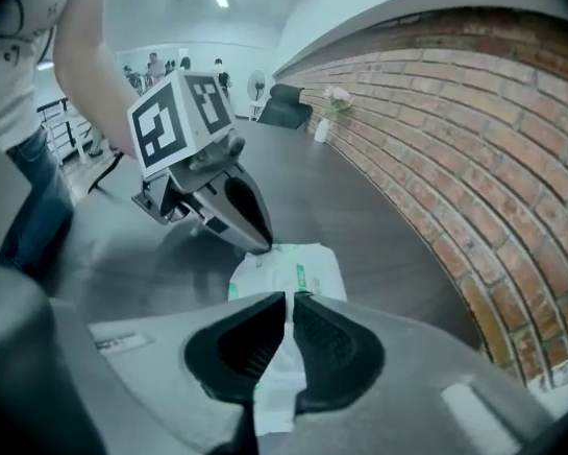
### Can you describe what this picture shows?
A gripper camera looks along a dark table beside a brick wall, where a second gripper with a marker cube is touching a white and green soft pack.

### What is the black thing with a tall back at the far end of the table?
It is an office chair.

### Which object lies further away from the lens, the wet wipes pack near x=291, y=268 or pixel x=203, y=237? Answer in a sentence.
Of the wet wipes pack near x=291, y=268 and pixel x=203, y=237, the one with the larger depth is pixel x=203, y=237.

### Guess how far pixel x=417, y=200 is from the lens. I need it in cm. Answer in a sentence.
The picture puts pixel x=417, y=200 at a depth of 36.7 cm.

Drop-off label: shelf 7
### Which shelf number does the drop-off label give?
The label gives shelf 7.

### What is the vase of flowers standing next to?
The brick wall

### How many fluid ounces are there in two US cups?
There are 16 US fluid ounces in two US cups.

